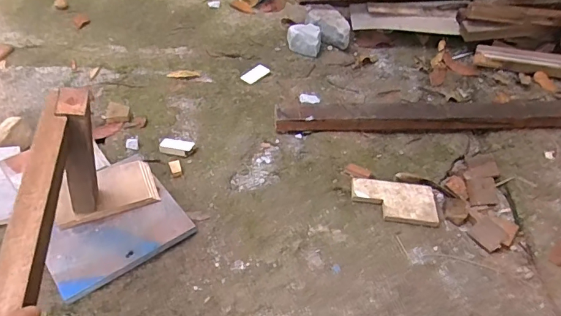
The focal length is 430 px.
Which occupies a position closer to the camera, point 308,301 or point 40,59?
point 308,301

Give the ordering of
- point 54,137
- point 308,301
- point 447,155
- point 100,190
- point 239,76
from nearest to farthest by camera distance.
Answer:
point 54,137 → point 308,301 → point 100,190 → point 447,155 → point 239,76

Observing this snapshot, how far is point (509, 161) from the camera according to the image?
101.0 centimetres

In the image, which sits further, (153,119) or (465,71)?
(465,71)

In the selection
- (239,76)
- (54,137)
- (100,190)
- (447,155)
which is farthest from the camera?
(239,76)

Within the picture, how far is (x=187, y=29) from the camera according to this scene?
136.5 centimetres

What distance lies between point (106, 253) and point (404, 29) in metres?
1.043

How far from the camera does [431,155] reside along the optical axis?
1.011 meters

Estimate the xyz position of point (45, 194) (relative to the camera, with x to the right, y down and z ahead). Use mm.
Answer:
(-296, 46, 548)

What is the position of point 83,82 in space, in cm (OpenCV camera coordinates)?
(-53.7, -20.6, 118.6)

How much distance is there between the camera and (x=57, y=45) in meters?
1.262

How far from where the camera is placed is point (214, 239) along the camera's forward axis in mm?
835

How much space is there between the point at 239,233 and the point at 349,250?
0.704ft

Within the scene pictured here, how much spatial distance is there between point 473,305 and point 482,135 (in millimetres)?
484

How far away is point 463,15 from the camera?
1271 mm

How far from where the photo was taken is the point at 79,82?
1.184 m

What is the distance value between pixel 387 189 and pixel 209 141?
16.64 inches

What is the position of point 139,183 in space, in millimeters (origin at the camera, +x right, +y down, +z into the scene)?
(-282, 51, 868)

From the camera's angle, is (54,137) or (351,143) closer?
(54,137)

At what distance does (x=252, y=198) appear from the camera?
0.917m

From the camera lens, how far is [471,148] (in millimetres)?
1058

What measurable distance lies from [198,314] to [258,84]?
647mm

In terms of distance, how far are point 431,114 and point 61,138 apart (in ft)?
2.577
